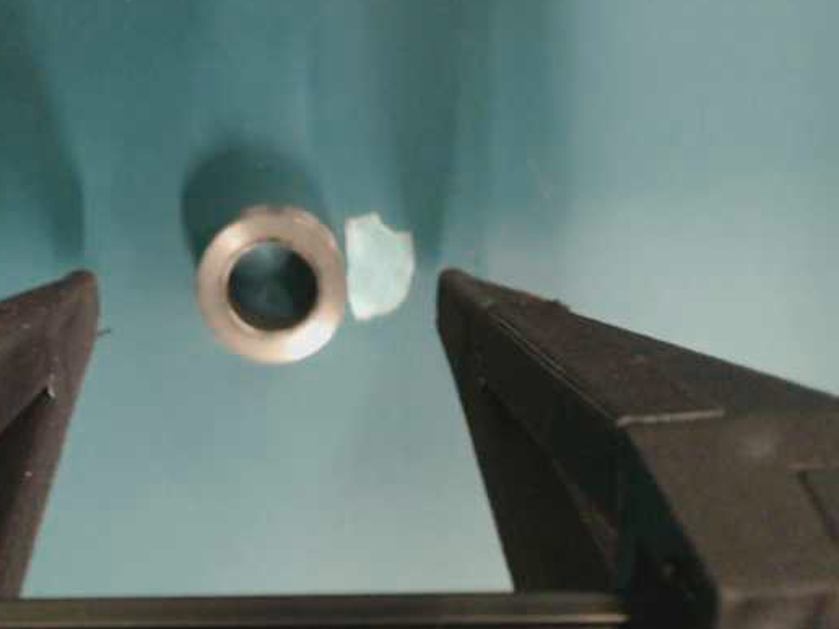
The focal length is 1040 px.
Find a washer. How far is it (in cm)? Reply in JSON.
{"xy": [272, 283], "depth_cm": 17.9}
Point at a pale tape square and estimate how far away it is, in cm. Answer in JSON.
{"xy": [379, 265], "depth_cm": 18.0}
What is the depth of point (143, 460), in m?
0.188
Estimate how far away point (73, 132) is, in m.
0.176
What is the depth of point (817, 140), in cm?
17.7
